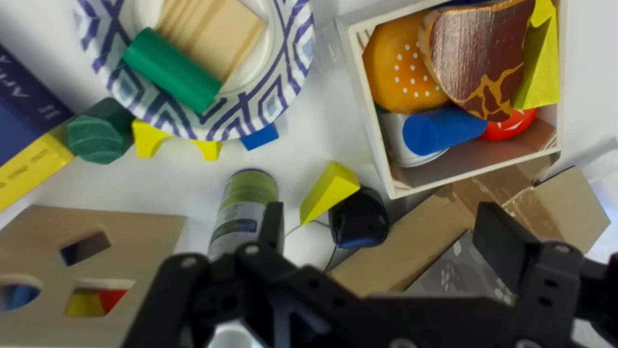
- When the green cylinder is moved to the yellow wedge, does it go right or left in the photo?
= right
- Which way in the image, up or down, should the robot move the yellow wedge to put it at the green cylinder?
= up
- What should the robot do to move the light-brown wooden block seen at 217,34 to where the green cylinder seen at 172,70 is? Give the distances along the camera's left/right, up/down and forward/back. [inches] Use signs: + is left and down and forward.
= (1.0, 1.2, -0.6)
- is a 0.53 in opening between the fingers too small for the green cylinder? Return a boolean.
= True
